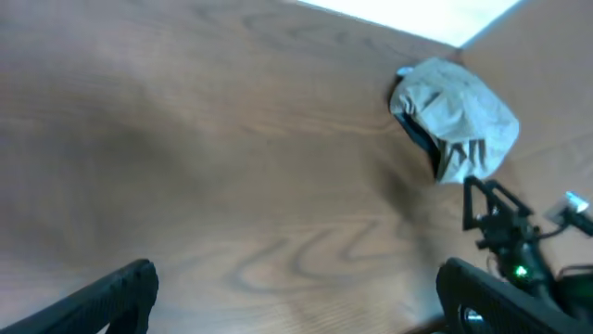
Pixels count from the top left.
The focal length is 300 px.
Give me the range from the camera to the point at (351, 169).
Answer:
57.8 cm.
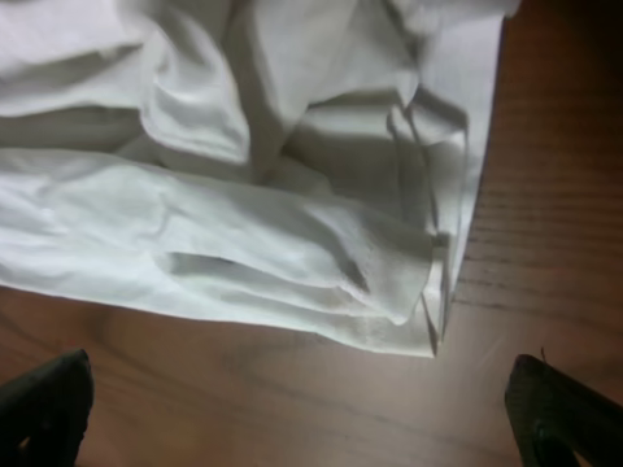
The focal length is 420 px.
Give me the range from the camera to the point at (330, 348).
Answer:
19.9 cm.
